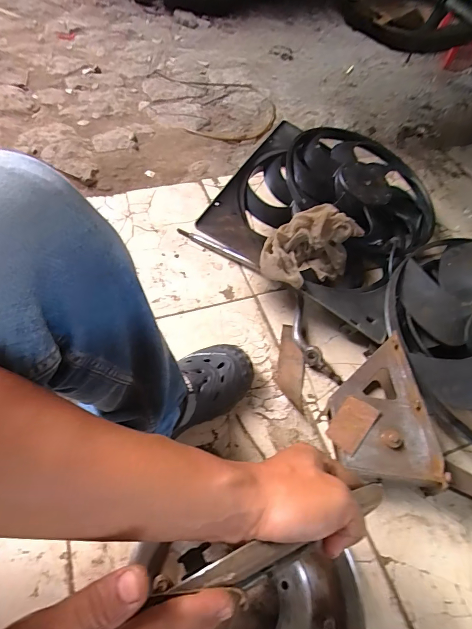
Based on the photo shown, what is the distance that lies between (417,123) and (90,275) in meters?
1.13

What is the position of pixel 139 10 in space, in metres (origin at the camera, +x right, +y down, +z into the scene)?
(-0.342, -1.075, 1.281)

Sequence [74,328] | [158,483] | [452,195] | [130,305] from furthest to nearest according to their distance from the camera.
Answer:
[452,195] > [130,305] > [74,328] > [158,483]

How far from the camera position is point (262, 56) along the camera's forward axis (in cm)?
117.0

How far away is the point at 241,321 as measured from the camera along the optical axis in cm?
71.4

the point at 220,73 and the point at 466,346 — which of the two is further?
the point at 220,73

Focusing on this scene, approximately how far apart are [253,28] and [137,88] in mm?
484

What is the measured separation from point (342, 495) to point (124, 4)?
169.5cm

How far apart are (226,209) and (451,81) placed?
1012 mm

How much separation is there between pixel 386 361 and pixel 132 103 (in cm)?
100.3

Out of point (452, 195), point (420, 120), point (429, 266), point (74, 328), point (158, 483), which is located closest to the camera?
point (158, 483)

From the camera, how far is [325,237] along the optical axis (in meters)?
0.69

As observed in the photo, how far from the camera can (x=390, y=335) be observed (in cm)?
62.0

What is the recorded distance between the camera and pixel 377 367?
600mm

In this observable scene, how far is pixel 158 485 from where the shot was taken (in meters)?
0.22

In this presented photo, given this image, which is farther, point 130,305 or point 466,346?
point 466,346

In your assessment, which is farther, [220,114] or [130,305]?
[220,114]

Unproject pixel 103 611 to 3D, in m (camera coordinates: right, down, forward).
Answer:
(-0.068, 0.153, 0.186)

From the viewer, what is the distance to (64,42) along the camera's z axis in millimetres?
1155

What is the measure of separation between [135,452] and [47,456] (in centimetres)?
4.7

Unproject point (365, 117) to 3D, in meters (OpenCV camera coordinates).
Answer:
(0.380, -0.580, 1.067)

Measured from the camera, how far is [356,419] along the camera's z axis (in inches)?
21.92

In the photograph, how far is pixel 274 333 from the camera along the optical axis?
0.70 meters
